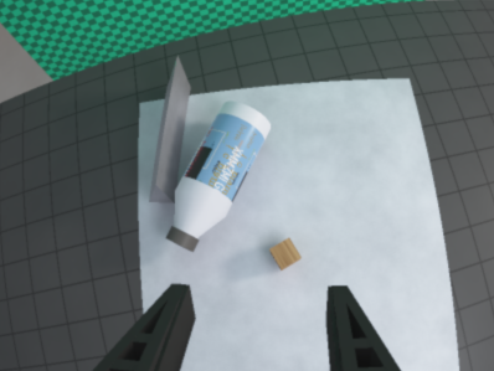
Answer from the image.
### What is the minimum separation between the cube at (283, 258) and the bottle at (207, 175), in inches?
2.1

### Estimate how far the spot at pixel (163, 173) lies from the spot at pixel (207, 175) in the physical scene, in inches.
1.8

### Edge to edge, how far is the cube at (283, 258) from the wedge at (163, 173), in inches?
4.4

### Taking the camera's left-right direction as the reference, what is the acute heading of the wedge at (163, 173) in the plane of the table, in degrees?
86

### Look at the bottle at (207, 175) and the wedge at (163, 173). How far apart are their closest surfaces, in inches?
0.3

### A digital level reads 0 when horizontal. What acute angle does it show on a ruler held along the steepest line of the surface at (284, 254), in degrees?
0

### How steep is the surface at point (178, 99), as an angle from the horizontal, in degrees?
90

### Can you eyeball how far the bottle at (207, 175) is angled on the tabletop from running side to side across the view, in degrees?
64

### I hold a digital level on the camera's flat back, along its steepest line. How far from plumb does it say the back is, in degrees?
72

